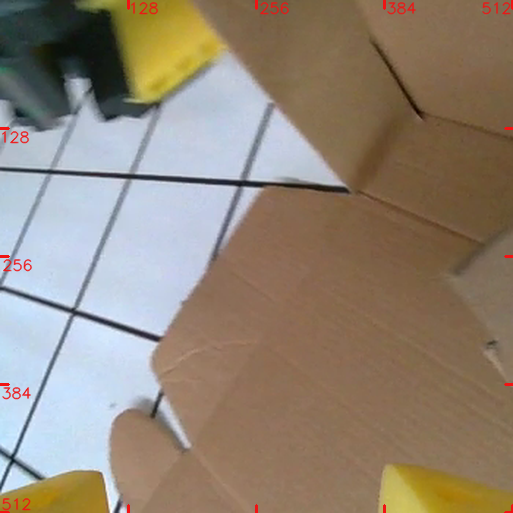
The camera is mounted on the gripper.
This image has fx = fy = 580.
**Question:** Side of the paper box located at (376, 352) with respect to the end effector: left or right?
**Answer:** Right

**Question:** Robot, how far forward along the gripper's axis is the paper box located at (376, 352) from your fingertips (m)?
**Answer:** 0.144 metres

